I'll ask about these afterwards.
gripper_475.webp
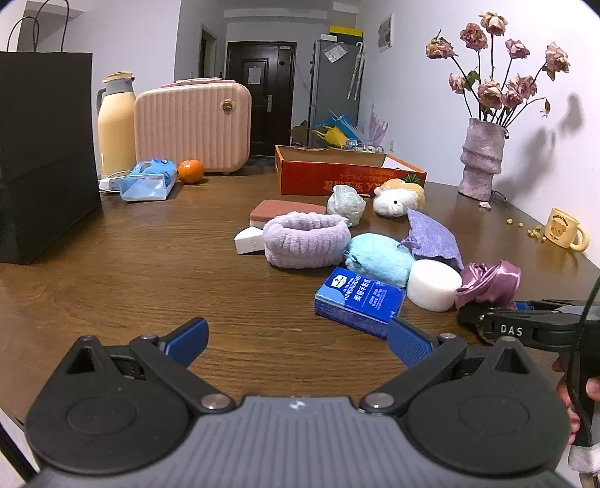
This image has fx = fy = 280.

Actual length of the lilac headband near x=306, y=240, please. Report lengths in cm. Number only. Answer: 9.6
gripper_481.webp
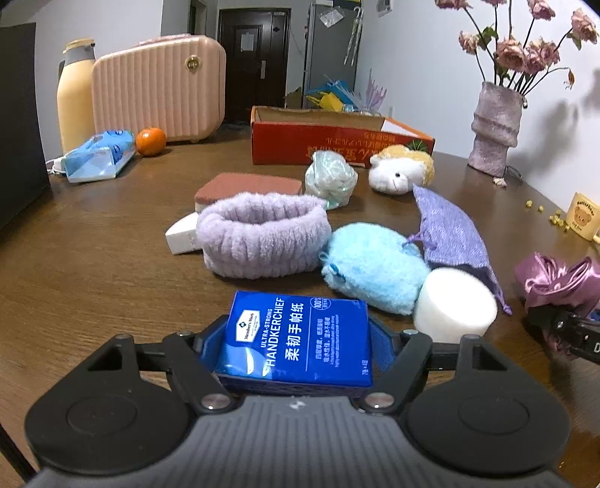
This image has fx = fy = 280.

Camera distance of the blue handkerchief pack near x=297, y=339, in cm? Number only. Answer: 12.6
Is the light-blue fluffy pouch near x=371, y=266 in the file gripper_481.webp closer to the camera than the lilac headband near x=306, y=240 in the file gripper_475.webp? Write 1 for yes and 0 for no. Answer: 1
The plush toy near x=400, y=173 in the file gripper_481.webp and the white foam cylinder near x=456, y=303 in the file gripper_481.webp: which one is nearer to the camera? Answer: white foam cylinder
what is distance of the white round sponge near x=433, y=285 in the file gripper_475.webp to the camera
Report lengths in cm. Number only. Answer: 25.7
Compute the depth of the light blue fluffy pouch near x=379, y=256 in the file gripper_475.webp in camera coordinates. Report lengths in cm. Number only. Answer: 29.6
